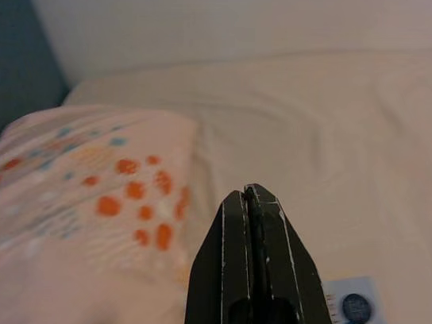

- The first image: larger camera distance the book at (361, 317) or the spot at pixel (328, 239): the spot at pixel (328, 239)
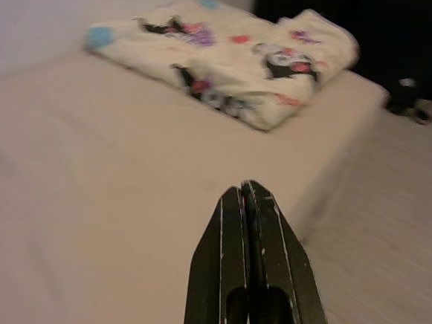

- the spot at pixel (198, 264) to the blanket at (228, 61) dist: 787 mm
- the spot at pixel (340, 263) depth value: 980 mm
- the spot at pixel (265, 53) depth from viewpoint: 893 mm
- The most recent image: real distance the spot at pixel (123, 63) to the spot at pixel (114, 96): 172 mm
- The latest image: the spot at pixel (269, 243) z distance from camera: 77 mm
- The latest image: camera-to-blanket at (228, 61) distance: 807 mm
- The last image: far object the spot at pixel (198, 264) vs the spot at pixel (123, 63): the spot at pixel (123, 63)
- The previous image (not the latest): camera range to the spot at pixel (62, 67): 896 mm
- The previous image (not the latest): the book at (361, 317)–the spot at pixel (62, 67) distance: 899 mm
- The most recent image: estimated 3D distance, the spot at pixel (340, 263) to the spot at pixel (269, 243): 1034 mm
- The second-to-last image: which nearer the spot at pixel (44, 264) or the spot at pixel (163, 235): the spot at pixel (44, 264)
